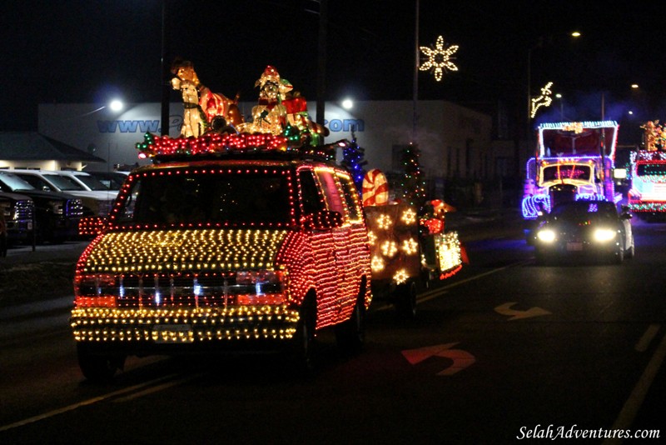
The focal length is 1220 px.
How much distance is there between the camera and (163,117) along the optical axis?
25188 mm

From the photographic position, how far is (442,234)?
1666cm

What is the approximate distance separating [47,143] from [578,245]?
114 ft

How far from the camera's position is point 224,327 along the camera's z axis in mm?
10047

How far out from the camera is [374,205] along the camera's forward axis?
1559 centimetres

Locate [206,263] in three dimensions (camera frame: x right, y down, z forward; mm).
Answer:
(-1048, 342, 10109)

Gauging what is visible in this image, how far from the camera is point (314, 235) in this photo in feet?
36.5

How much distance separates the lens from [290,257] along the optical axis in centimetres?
1032

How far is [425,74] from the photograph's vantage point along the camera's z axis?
240ft

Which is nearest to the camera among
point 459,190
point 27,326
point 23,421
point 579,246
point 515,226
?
point 23,421

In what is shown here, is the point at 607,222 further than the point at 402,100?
No

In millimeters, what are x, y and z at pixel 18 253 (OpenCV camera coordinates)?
(-6662, 662, 25797)

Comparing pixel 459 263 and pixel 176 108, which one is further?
pixel 176 108

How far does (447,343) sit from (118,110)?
58854mm

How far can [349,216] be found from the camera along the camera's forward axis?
1272 centimetres

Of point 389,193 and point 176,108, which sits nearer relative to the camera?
point 389,193

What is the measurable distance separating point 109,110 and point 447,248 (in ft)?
184

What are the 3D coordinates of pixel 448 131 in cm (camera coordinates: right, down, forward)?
(658, -520, 6944)

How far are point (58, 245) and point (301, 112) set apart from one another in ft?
50.1

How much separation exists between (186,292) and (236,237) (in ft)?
2.44

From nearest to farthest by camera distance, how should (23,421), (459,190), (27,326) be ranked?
(23,421) → (27,326) → (459,190)

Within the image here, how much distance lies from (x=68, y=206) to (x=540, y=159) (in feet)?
57.9

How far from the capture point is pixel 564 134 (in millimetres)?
41125
